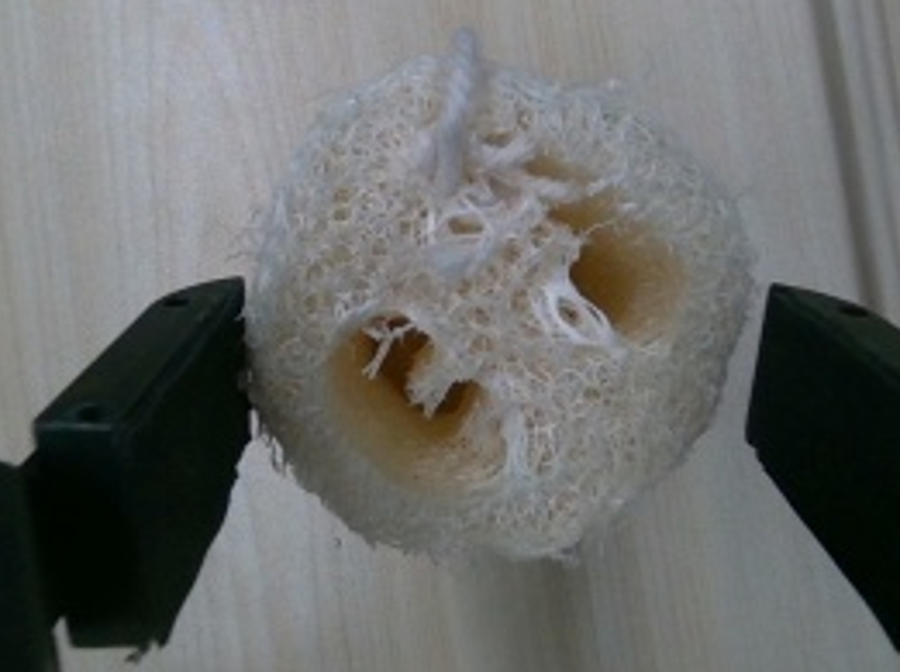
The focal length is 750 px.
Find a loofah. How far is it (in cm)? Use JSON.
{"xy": [494, 311], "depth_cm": 7.5}
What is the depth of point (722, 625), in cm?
16.1
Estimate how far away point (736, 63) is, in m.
0.162
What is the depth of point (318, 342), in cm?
7.7
